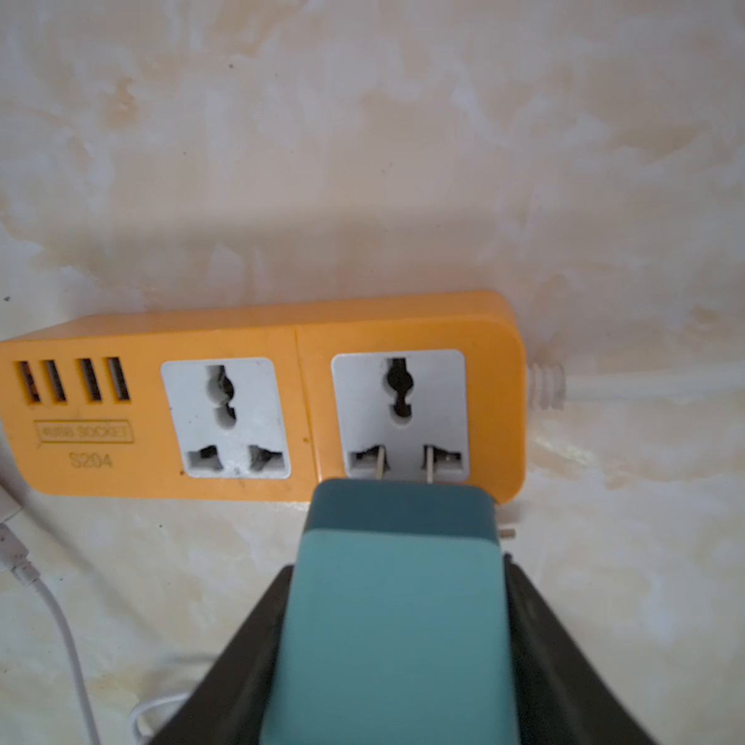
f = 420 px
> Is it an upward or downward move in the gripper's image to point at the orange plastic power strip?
up
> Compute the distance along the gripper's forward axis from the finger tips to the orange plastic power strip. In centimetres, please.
3.7 centimetres
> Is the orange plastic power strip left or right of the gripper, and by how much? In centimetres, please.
left by 9.1 centimetres
